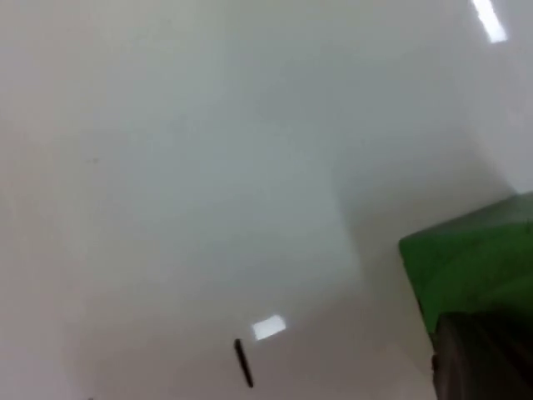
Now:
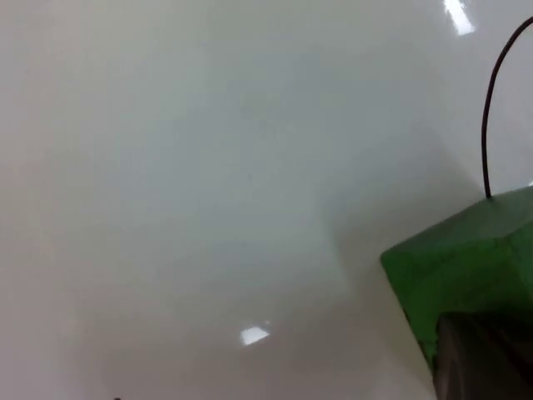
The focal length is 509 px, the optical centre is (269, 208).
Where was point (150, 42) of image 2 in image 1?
[265, 13]
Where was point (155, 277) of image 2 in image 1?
[263, 239]
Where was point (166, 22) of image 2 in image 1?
out of view
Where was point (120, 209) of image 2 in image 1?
[233, 171]
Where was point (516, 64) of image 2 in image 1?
out of view
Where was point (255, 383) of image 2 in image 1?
[351, 349]
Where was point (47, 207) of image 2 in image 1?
[168, 163]
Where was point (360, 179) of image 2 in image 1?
[454, 161]
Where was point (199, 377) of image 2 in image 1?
[300, 337]
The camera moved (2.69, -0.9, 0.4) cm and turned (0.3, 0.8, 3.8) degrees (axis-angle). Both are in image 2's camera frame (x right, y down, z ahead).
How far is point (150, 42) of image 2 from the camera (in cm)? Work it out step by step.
Match in image 1: (265, 13)
Lens distortion: small
With the camera's turn undone = (265, 13) rotated by (-0.3, -0.8, -3.8) degrees = (245, 17)
Disparity in x = 245 - 150 = 95 px
Pixels from centre = 245 - 269 = -24 px
Depth = (focal length × move right - pixels from centre × move ahead) / disparity = (509 × 2.69 - (-24) × 0.4) / 95 = (1369.21 - (-9.6)) / 95 = 1378.81 / 95 = 14.5 cm
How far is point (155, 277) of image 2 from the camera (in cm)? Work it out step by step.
Match in image 1: (263, 239)
Lens distortion: small
With the camera's turn undone = (263, 239) rotated by (-0.3, -0.8, -3.8) degrees = (258, 242)
Disparity in x = 258 - 155 = 103 px
Pixels from centre = 258 - 269 = -11 px
Depth = (focal length × move right - pixels from centre × move ahead) / disparity = (509 × 2.69 - (-11) × 0.4) / 103 = (1369.21 - (-4.4)) / 103 = 1373.61 / 103 = 13.3 cm
